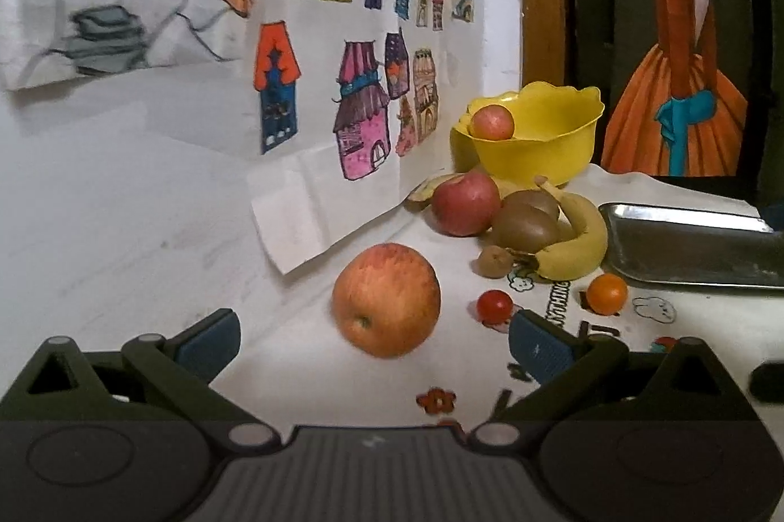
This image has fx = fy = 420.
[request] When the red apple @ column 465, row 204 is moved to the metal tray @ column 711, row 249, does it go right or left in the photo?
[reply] right
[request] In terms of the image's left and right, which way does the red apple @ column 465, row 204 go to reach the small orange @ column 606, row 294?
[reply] right
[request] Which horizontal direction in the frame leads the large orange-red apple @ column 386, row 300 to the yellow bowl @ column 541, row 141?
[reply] right
